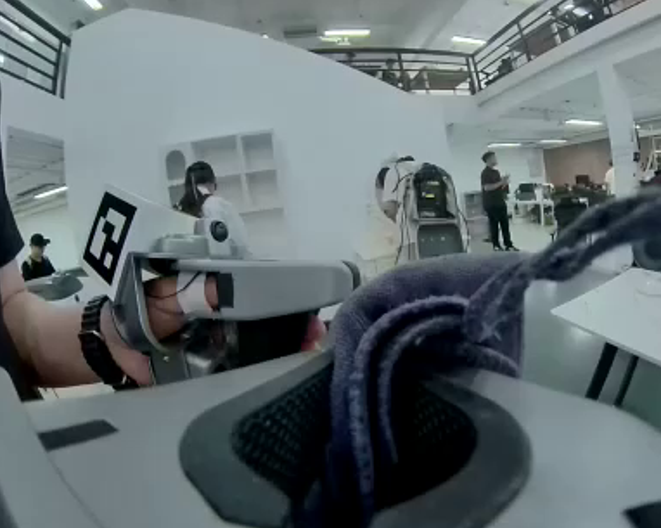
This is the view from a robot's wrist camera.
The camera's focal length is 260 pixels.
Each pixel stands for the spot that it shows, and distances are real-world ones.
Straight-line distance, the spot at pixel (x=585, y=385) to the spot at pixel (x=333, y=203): 234 cm.
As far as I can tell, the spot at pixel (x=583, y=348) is 139 cm from the camera.
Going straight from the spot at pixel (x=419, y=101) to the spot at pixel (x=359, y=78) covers 69 cm.
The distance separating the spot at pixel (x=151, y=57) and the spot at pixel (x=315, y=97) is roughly 165 cm.
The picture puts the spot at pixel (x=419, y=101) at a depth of 229 cm.
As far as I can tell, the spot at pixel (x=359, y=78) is 215 cm from the camera.
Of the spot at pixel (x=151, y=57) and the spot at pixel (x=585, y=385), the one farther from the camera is the spot at pixel (x=151, y=57).
